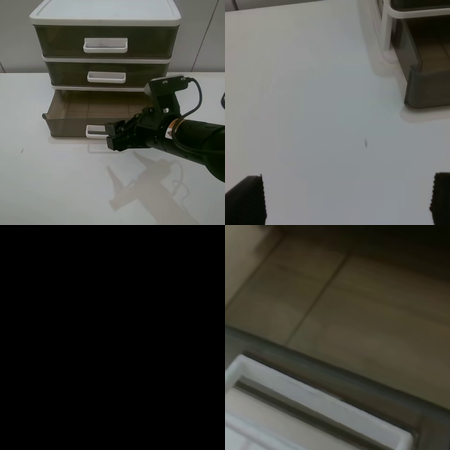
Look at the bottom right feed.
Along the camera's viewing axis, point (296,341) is 0.321 m out.
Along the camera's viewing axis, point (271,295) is 0.355 m out.
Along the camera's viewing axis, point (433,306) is 0.324 m out.
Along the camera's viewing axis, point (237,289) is 0.362 m out.
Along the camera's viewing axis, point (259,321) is 0.339 m out.
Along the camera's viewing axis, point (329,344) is 0.316 m out.
